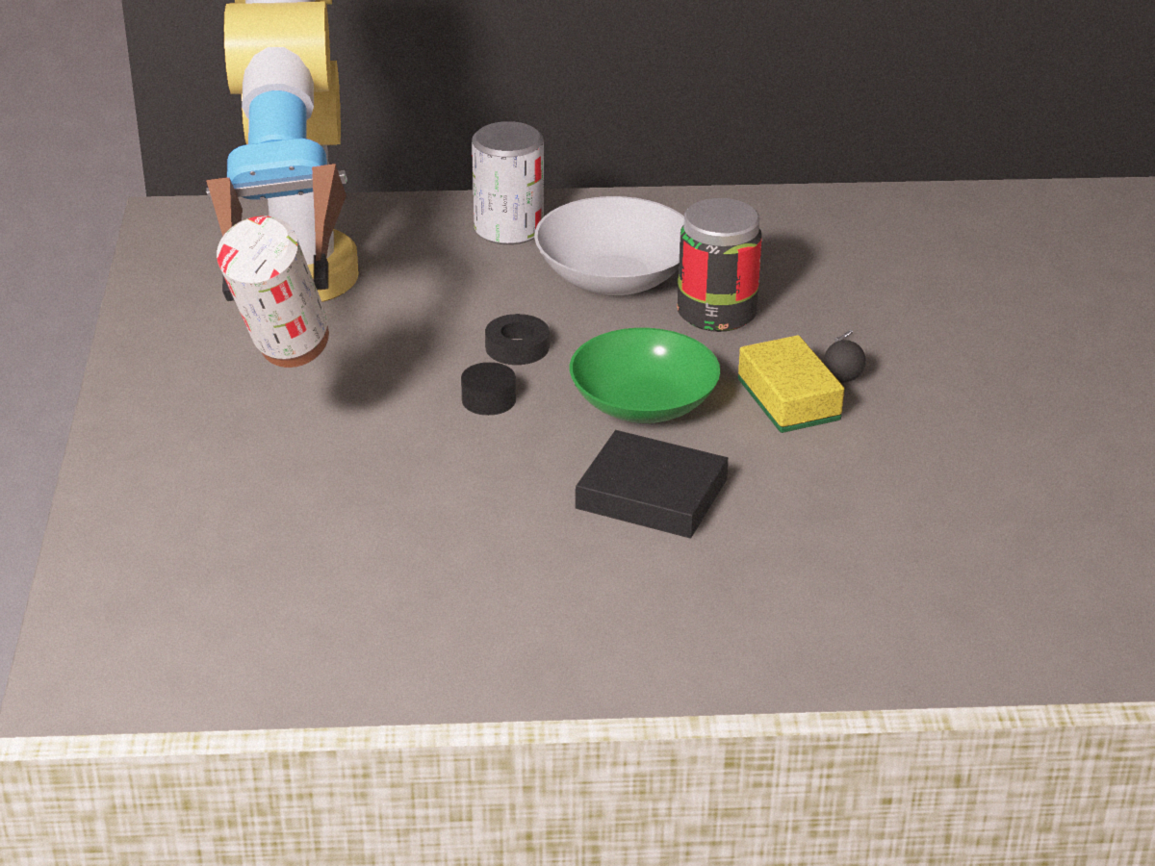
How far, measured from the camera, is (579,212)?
218.6cm

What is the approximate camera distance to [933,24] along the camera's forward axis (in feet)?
7.898

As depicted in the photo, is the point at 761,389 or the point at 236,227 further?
the point at 761,389

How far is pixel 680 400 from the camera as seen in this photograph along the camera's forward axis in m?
1.963

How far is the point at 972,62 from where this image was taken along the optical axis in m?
2.437

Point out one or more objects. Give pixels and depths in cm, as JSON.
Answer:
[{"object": "bowl", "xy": [611, 243], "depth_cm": 219.0}, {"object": "box", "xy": [652, 483], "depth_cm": 182.1}]

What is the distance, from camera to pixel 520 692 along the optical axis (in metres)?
1.640

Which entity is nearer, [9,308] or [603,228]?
[603,228]

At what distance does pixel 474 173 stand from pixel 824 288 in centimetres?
38.0

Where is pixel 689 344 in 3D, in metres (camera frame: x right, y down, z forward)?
(0.106, -0.083, 1.989)

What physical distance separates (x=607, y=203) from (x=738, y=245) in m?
0.224

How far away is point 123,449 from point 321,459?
181 mm

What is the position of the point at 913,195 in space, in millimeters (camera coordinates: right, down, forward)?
(367, -259, 2297)

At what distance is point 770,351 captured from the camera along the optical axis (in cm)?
197.2

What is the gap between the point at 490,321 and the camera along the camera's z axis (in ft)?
6.711

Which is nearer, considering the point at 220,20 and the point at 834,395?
the point at 834,395

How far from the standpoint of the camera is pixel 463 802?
4.347 ft

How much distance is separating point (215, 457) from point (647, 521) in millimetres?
399
